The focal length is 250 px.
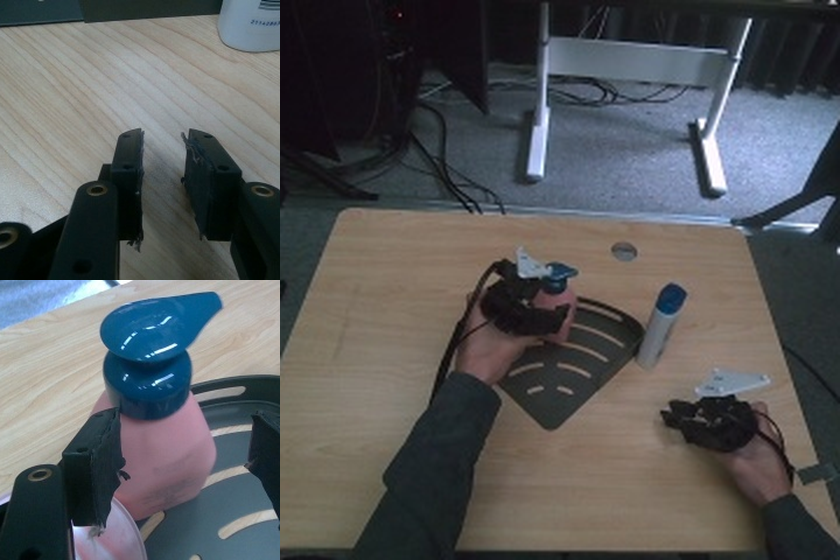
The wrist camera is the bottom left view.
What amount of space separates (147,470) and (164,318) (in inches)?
2.78

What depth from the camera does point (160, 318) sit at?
95 millimetres

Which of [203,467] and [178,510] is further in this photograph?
[178,510]

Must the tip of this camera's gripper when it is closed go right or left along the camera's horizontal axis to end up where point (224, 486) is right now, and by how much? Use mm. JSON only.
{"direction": "right", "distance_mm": 50}

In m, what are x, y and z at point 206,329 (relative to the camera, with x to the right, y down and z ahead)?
(0.084, -0.115, 0.315)

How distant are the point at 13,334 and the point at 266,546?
13.69 inches

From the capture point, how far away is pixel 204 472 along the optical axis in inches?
5.71

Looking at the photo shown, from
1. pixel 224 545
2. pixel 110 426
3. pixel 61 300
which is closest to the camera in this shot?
pixel 110 426

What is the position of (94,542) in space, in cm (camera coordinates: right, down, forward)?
(-2.1, 5.7, 12.1)

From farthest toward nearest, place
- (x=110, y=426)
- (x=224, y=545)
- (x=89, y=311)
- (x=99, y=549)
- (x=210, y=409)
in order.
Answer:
(x=89, y=311) → (x=210, y=409) → (x=224, y=545) → (x=99, y=549) → (x=110, y=426)

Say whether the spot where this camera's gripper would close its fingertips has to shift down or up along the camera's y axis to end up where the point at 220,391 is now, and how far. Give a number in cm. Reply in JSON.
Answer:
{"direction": "up", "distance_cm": 3.5}

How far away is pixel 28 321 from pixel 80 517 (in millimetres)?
328

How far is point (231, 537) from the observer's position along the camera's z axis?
181 millimetres

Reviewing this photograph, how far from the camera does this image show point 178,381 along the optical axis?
0.328ft

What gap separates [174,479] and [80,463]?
7.6 centimetres

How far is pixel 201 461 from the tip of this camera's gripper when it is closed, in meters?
0.030

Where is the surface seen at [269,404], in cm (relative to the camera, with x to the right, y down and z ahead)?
(12.9, -1.6, 24.2)

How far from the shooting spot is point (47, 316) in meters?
0.341

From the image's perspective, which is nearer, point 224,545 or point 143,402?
point 143,402

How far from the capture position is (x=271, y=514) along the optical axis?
188mm

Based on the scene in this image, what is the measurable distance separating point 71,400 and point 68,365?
0.165 ft

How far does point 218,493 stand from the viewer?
0.653 feet

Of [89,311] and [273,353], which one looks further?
[89,311]

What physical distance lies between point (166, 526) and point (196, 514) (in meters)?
0.025

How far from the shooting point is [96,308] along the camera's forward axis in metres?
0.347

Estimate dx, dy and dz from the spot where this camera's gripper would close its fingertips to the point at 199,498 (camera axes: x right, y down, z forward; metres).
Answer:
(0.027, 0.055, 0.086)

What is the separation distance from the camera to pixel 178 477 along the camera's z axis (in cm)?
13.4
